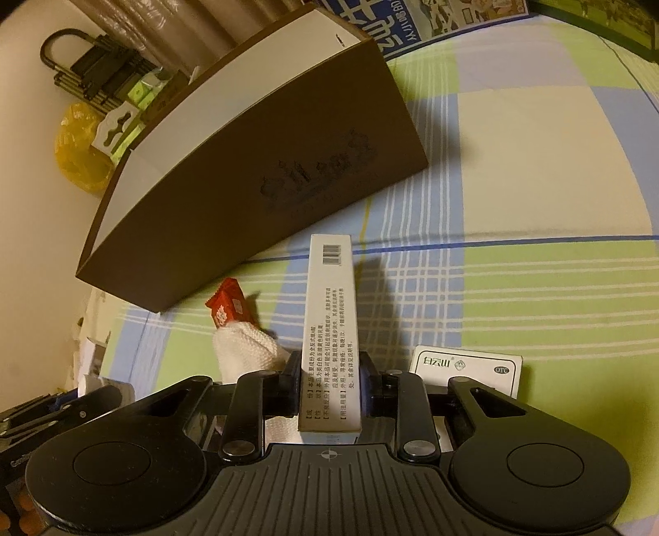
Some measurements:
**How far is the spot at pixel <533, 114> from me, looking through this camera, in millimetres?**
193 millimetres

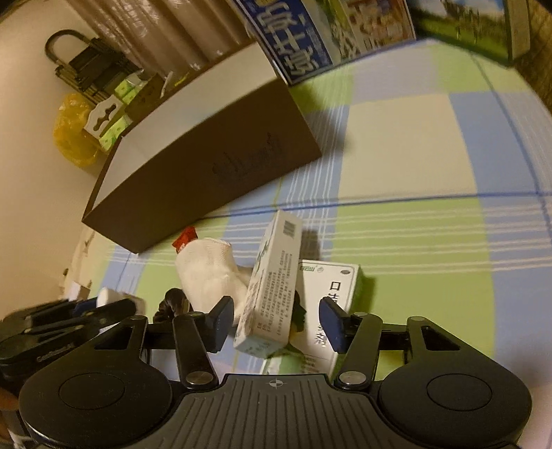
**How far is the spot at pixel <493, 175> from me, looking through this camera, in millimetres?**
192 millimetres

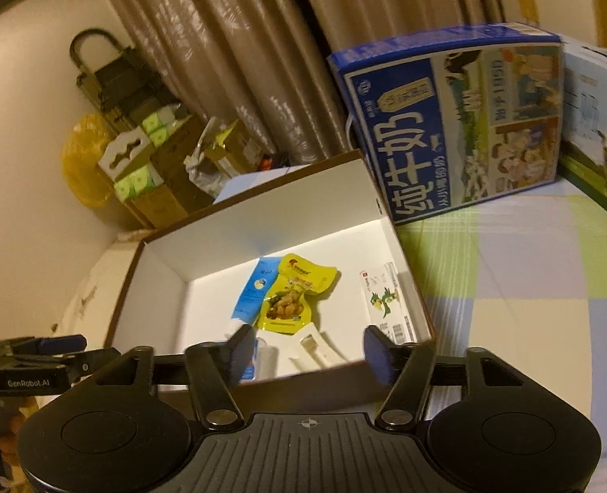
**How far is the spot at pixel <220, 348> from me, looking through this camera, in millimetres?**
106 millimetres

